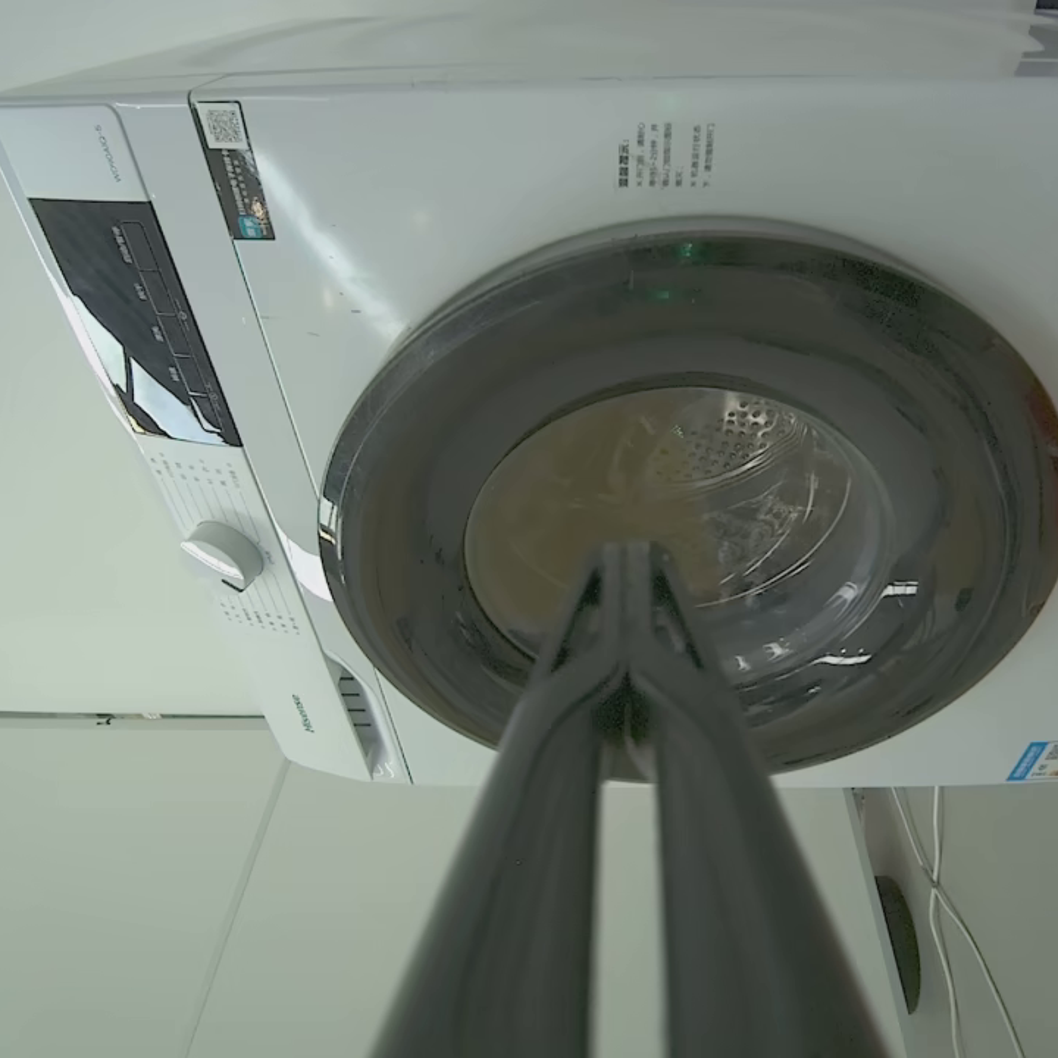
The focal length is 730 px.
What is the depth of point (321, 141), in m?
0.351
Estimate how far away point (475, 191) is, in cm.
36.5
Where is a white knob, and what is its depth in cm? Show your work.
Pixel: (219, 545)
Edges: (196, 529), (255, 577)
Size in the image = √((255 − 196)² + (577 − 529)²) = 76 px
Actual size ≈ 5.2 cm
Distance from the camera = focal length × actual size / size in the image = 730 × 5.2 / 76 = 49.9 cm
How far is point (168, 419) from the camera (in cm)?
46.9
